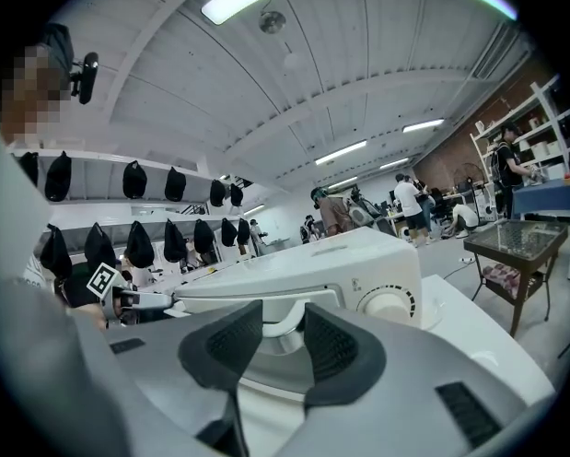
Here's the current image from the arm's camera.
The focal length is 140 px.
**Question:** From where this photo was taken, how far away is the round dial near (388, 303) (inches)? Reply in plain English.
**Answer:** The z-distance from the camera to the round dial near (388, 303) is 3.4 inches.

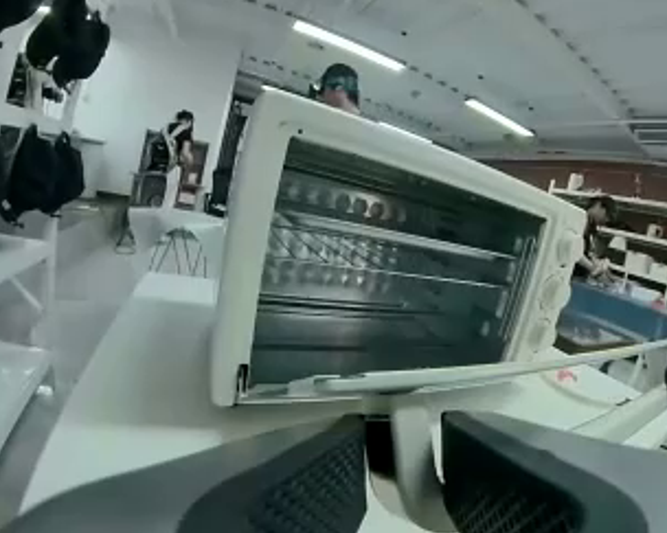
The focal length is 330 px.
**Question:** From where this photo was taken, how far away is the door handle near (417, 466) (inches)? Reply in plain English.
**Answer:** The z-distance from the camera to the door handle near (417, 466) is 3.8 inches.

